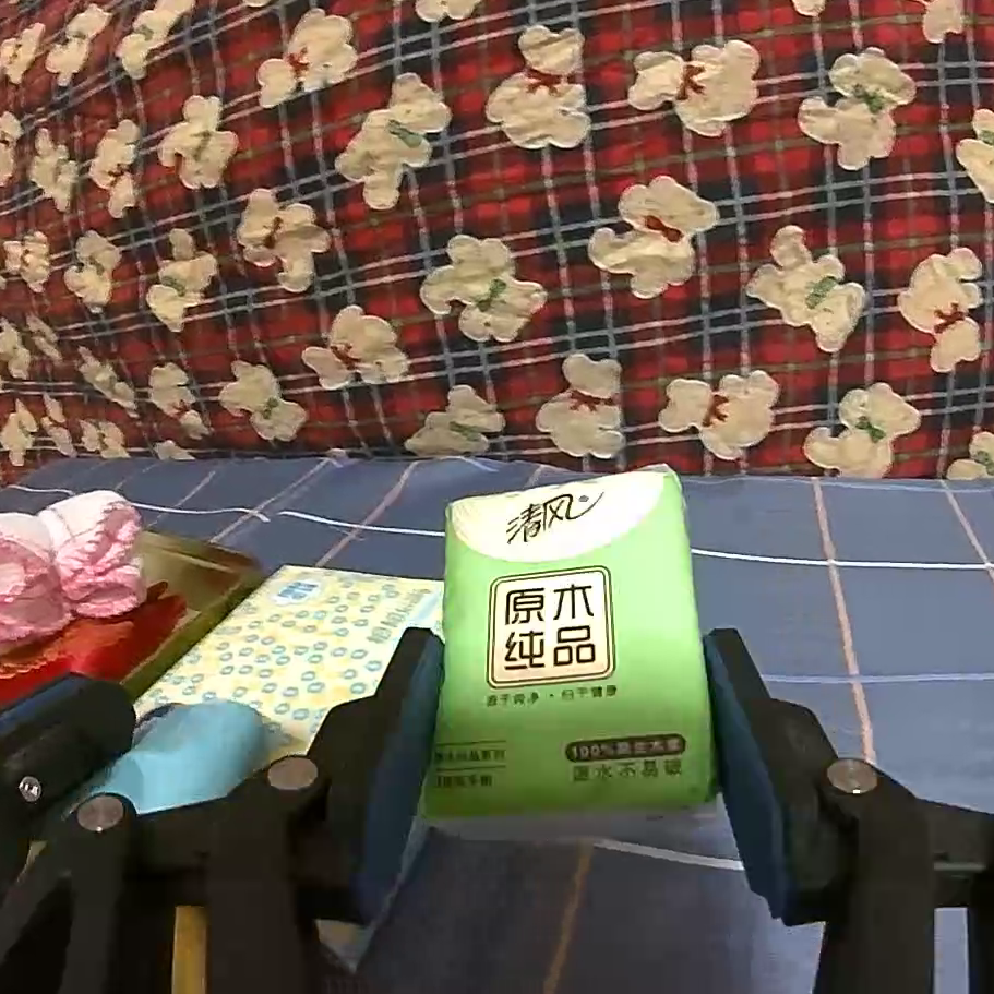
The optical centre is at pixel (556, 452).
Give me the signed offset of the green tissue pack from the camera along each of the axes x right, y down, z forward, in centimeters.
(0.1, 3.6, 10.3)

